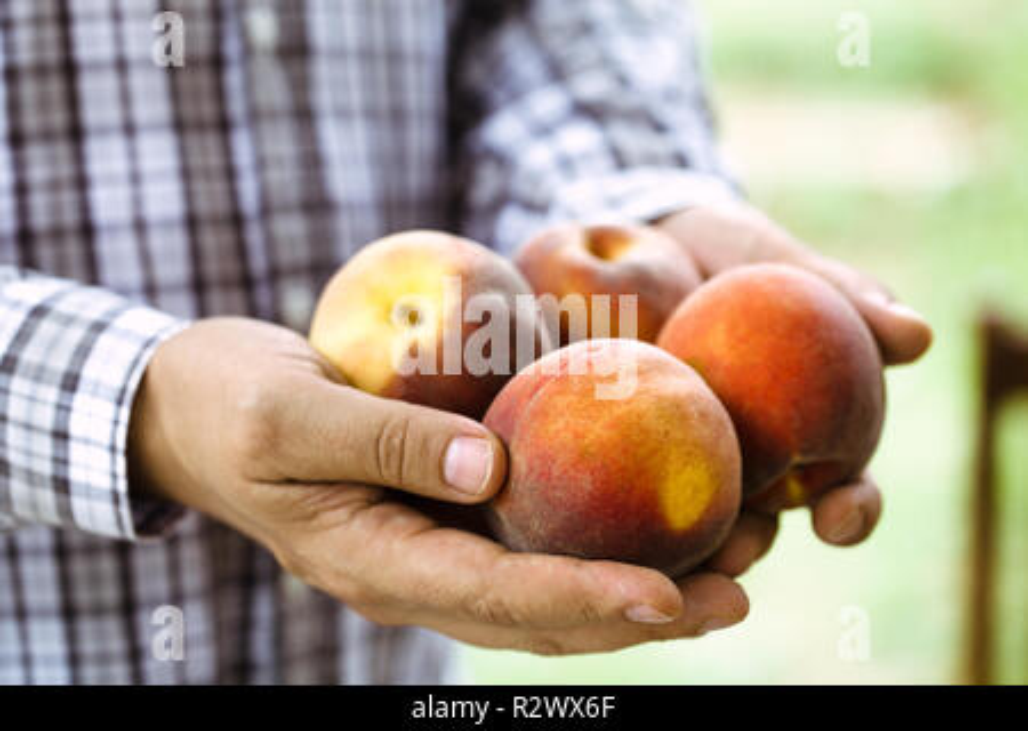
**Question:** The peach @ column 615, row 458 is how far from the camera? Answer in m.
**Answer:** ~0.451m

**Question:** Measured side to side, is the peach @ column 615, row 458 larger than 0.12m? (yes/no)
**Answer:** no

